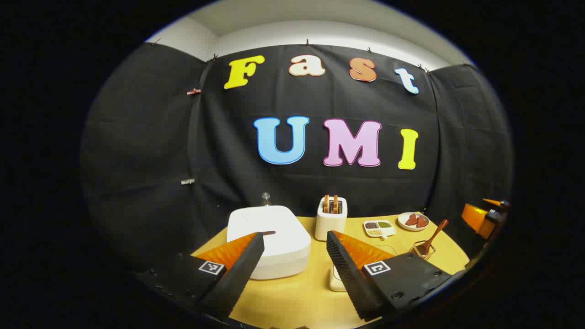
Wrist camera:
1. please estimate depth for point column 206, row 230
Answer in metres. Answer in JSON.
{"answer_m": 0.842}
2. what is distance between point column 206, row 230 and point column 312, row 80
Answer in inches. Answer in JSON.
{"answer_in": 53.4}
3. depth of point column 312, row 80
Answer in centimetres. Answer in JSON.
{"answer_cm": 73.6}
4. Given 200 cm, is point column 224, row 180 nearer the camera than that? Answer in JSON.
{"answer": true}
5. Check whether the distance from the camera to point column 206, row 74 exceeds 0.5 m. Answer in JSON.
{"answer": true}
